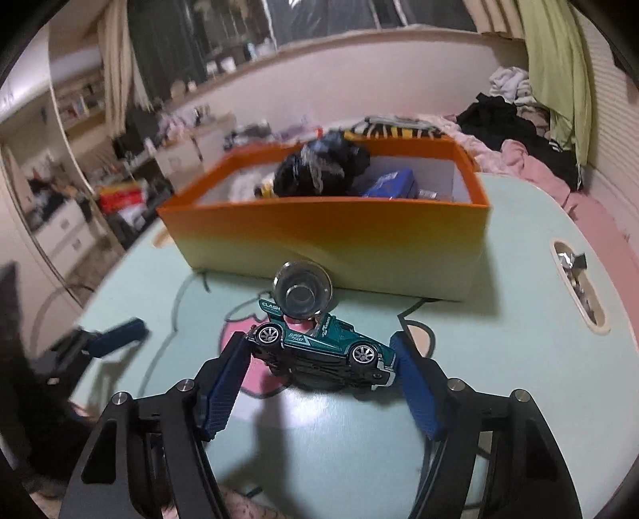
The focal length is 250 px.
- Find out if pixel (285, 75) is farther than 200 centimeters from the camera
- No
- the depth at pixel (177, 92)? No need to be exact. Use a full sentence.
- Pixel (177, 92) sits 132 centimeters from the camera.
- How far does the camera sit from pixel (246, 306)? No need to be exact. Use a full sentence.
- Pixel (246, 306) lies at roughly 18 centimeters from the camera.
